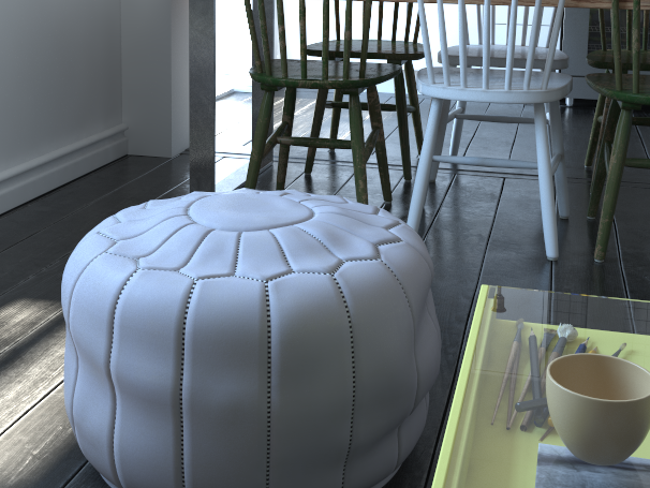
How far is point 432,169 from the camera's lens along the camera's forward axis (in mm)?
3244

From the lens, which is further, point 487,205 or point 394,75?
point 487,205

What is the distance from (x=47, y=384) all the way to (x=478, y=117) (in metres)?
1.99

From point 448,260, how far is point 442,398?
0.76 m

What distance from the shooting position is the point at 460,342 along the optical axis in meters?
2.01

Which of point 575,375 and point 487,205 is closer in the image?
point 575,375

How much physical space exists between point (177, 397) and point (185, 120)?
2.44m

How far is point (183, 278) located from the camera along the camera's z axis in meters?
1.33

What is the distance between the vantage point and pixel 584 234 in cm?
272

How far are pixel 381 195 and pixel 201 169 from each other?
597mm

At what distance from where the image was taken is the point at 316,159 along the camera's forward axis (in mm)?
3541

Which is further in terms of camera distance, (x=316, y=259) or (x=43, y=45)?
(x=43, y=45)

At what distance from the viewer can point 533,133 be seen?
13.5 feet

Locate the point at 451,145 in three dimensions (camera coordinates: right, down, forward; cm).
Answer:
(48, -37, 360)

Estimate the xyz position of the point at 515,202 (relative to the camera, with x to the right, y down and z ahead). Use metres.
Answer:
(0.61, -0.13, 3.03)

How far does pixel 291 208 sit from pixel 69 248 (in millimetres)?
1160

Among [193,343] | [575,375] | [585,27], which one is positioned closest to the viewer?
[575,375]

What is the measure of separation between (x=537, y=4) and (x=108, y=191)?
60.1 inches

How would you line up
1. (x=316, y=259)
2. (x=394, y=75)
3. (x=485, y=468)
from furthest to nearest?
(x=485, y=468)
(x=394, y=75)
(x=316, y=259)

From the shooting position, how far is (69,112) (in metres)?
3.16

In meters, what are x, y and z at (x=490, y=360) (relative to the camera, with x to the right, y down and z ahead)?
(1.54, 1.06, 9.12)

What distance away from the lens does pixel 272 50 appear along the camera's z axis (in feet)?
10.9

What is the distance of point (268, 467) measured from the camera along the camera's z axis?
4.40ft
